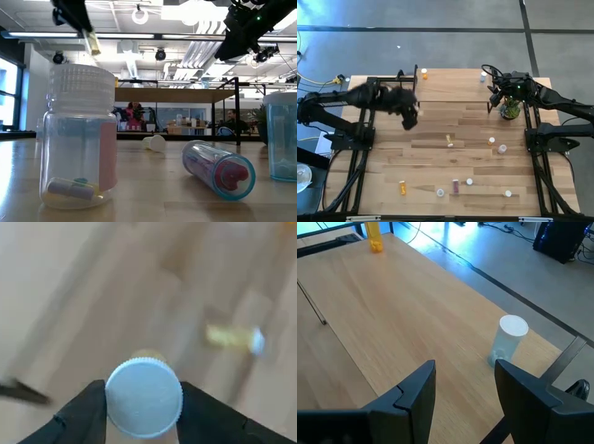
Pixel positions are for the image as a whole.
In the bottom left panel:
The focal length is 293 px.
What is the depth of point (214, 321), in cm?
38.1
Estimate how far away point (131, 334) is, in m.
0.378
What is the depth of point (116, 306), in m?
0.389
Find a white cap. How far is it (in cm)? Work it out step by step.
Position in the image: (143, 397)
Endpoints: (119, 365), (168, 430)
Size in pixels = √((168 − 119)² + (430 − 365)²) = 81 px
True size ≈ 2.7 cm
Depth = focal length × true size / size in pixels = 293 × 2.7 / 81 = 9.8 cm
